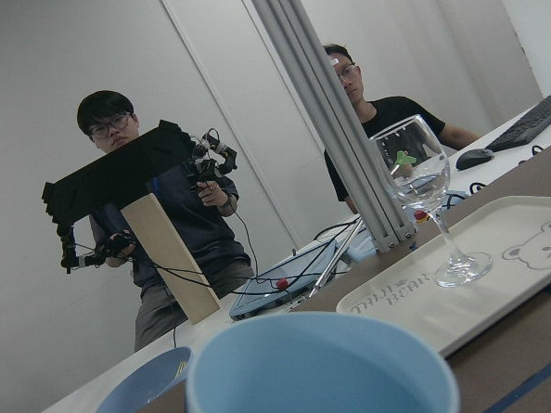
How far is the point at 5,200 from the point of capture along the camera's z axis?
2.338 metres

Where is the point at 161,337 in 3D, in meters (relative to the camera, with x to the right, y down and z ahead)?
(-0.348, 0.402, 1.324)

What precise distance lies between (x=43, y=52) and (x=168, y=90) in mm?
681

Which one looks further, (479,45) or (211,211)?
(479,45)

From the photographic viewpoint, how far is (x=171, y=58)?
8.187 feet

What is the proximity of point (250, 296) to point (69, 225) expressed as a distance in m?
0.554

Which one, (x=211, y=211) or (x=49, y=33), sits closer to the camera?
(x=211, y=211)

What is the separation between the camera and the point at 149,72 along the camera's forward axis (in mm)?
2474

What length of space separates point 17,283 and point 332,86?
2347 millimetres

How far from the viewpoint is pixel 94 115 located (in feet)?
5.045

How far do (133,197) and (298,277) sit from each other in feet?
1.754

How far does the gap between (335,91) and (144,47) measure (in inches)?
82.91

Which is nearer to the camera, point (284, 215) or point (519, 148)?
point (519, 148)

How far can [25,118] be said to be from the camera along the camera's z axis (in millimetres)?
2346

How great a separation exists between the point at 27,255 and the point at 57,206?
1.423 metres

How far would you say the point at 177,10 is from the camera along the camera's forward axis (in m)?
2.488

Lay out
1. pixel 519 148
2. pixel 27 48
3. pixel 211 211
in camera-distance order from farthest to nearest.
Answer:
1. pixel 27 48
2. pixel 211 211
3. pixel 519 148

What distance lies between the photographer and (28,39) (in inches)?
91.87

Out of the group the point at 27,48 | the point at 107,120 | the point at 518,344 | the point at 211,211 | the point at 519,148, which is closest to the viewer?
the point at 518,344

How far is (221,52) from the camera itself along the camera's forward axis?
255.5 centimetres

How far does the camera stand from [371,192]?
27.15 inches

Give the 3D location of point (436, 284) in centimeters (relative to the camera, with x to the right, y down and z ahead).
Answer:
(19.7, 9.6, 52.7)

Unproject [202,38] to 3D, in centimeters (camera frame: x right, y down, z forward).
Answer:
(-42.5, -98.0, 252.8)
